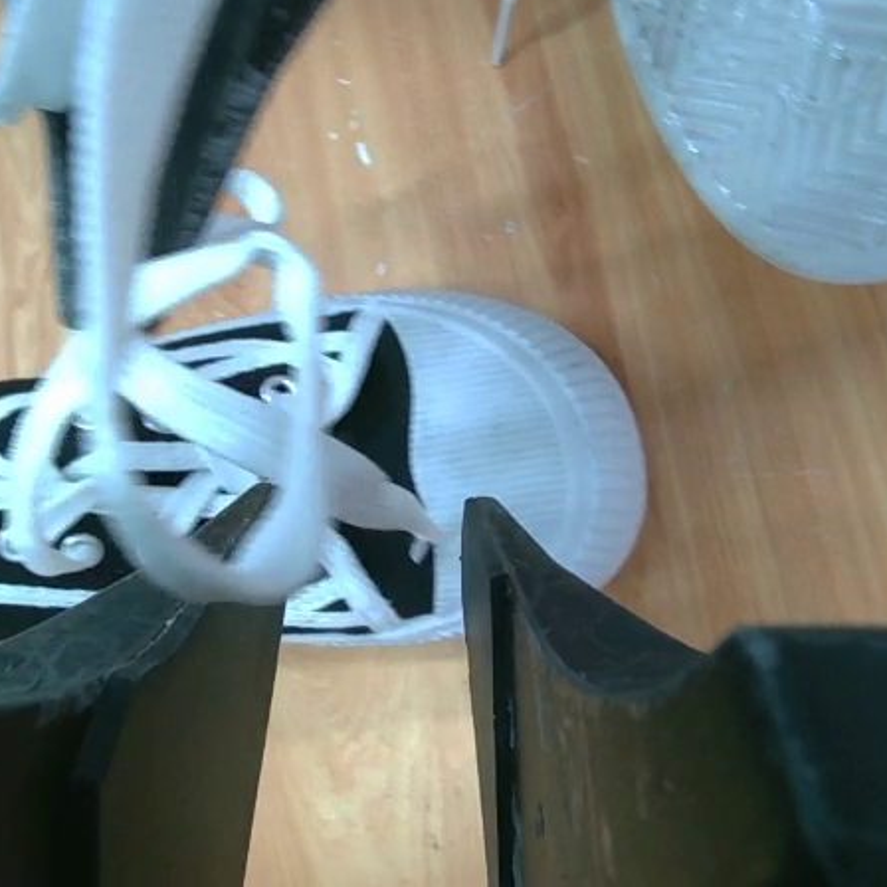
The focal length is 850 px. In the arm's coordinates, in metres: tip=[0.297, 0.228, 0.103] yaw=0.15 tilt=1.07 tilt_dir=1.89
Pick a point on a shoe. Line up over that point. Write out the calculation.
Shoe: at (878, 74)
Spot straight below the gripper: (442, 520)
Gap right in the picture ≈ 0.095 m
Gap up in the picture ≈ 0.088 m
Picture right, in the arm's axes = (cos(yaw), sin(yaw)) = (cos(0.15), sin(0.15)) = (0.989, 0.149)
Picture up, in the arm's axes = (-sin(yaw), cos(yaw)) = (-0.149, 0.989)
Move = gap right × picture right + gap up × picture up = 0.095 × (0.989, 0.149) + 0.088 × (-0.149, 0.989) = (0.081, 0.101) m
Target = tip + move = (0.297, 0.228) + (0.081, 0.101) = (0.378, 0.329) m
Distance to move = √(0.081² + 0.101²) = 0.129 m
Lined up to begin with (within 0.02 m)? 0.129 ≥ 0.02, so no
